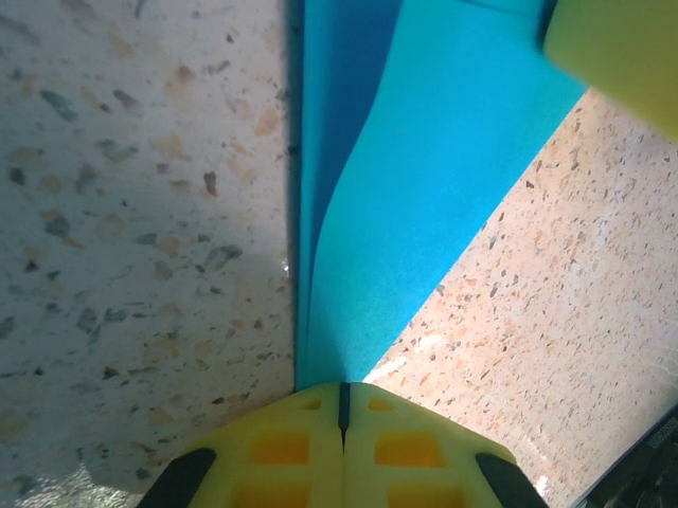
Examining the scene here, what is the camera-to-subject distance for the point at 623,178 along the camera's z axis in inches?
5.39

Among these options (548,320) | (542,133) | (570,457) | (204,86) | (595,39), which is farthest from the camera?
(570,457)

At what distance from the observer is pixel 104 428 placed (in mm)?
65

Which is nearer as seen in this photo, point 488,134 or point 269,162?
point 269,162

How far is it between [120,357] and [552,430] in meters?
0.193

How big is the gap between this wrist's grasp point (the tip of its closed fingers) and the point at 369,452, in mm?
31

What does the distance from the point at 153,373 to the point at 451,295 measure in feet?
0.233

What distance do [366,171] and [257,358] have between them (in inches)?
1.59

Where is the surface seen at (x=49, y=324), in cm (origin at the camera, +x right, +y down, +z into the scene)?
(-3.9, 1.0, 5.5)

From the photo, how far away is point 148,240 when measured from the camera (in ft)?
0.193

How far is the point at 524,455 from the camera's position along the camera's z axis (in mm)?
179

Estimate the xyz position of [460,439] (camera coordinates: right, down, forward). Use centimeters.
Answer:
(1.9, 3.0, 6.6)

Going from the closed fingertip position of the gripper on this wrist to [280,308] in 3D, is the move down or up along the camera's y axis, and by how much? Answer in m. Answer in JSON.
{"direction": "up", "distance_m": 0.024}

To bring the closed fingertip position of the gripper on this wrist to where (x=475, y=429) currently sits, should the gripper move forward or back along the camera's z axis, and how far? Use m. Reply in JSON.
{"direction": "forward", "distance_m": 0.048}

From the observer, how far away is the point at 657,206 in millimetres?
163

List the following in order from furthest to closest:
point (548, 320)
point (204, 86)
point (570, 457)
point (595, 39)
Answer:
point (570, 457) > point (548, 320) > point (595, 39) > point (204, 86)

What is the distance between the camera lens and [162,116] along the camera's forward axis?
5.4 centimetres

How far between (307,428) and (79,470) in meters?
0.037

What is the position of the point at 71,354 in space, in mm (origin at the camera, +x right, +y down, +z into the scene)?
(-38, 14, 58)

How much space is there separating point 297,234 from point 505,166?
57 mm

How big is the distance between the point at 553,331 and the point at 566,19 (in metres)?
0.106

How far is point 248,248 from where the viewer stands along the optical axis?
0.224 ft

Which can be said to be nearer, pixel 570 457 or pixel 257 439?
pixel 257 439

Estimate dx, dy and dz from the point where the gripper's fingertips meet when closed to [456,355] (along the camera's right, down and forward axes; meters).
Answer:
(0.032, -0.005, 0.023)

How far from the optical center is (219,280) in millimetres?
67

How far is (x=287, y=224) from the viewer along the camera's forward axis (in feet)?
0.232

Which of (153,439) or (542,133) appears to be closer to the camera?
(153,439)
